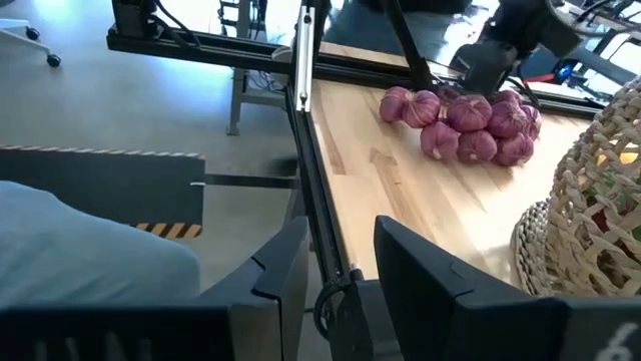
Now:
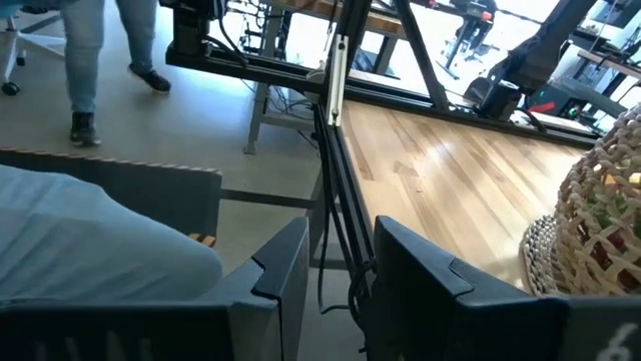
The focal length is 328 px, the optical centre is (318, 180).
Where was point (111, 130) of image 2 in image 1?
[84, 119]
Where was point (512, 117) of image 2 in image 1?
[501, 89]
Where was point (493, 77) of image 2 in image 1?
[481, 43]
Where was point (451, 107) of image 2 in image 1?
[434, 81]
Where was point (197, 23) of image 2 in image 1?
[139, 0]
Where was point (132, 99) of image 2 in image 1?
[106, 83]
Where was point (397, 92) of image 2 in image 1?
[374, 67]
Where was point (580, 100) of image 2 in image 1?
[570, 60]
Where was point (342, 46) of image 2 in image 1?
[308, 19]
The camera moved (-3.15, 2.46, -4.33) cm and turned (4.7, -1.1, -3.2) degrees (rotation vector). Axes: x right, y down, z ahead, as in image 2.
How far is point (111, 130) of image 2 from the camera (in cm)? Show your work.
Match in image 1: (84, 119)
Lens distortion: small
Without the rotation = (84, 119) rotated by (-4.7, 1.1, 3.2) degrees = (99, 135)
Disparity in x = 99 - 111 = -12 px
Pixels from centre = 99 - 318 = -219 px
Depth = (focal length * move right - pixels from centre * move ahead) / disparity = (328 * (-3.15) - (-219) * (-4.33)) / (-12) = (-1033.2 - 948.27) / (-12) = -1981.47 / (-12) = 165.1 cm
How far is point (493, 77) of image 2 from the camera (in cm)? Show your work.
Match in image 1: (481, 43)
Lens distortion: small
Without the rotation = (481, 43) rotated by (-4.7, 1.1, 3.2) degrees = (491, 82)
Disparity in y = 82 - 77 = 5 px, too small to triangulate
Depth ~ 67.3 cm
